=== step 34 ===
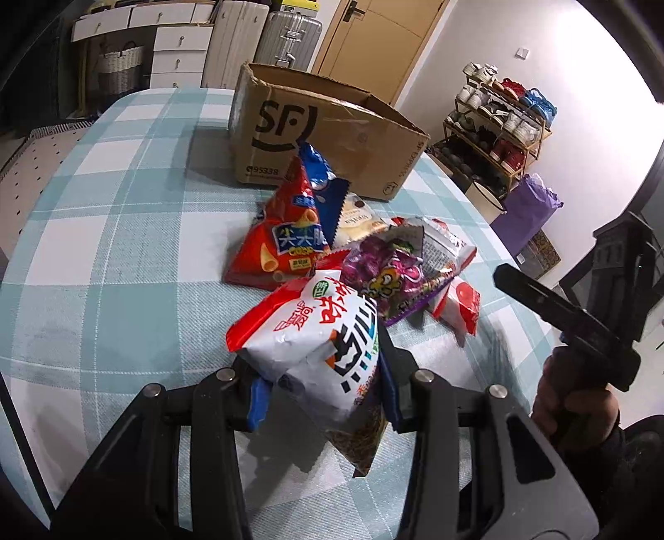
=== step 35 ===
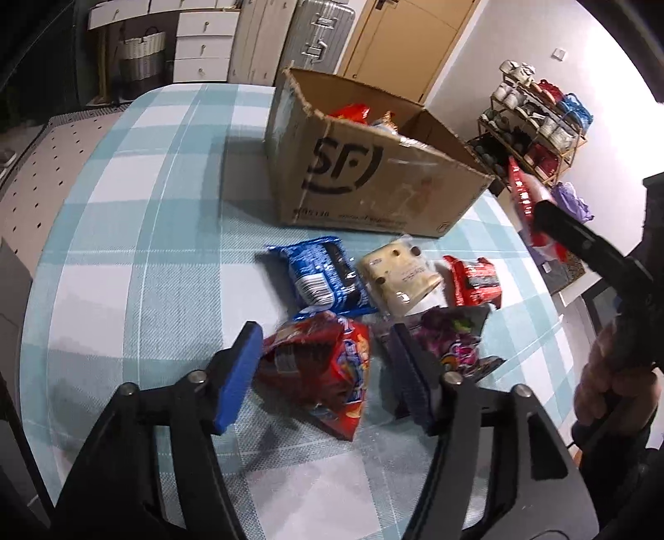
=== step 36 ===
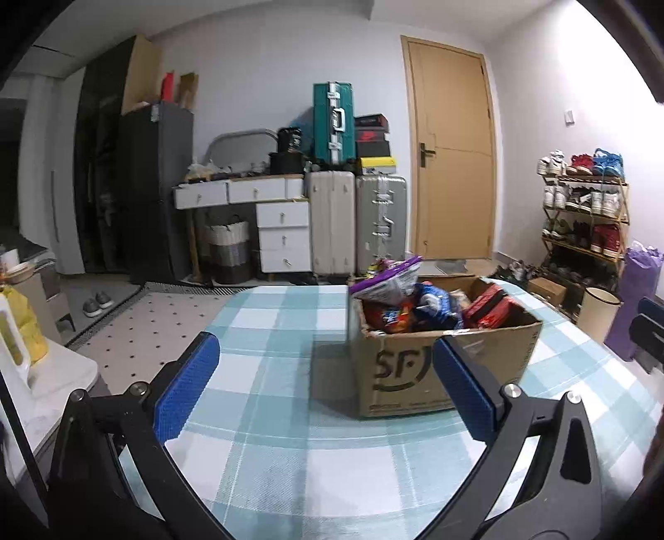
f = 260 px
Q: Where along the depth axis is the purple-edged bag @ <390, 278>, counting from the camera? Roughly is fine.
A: 27cm
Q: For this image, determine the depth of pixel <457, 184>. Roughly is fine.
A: 207cm
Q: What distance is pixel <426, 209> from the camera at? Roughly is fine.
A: 214cm
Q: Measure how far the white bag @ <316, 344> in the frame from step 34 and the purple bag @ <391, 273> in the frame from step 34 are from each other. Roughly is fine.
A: 10cm
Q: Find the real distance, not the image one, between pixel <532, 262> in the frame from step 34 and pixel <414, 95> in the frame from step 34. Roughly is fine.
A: 191cm
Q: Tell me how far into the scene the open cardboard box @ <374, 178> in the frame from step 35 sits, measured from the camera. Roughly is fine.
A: 19cm
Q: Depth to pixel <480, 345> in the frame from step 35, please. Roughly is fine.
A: 22cm
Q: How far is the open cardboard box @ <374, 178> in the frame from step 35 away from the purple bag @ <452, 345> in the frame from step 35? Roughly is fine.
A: 14cm
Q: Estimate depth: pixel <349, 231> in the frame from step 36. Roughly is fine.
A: 167cm
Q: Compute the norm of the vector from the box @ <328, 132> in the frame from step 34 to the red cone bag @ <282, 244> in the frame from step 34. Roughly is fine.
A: 12cm
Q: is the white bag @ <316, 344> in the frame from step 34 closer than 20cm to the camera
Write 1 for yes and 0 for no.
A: 1
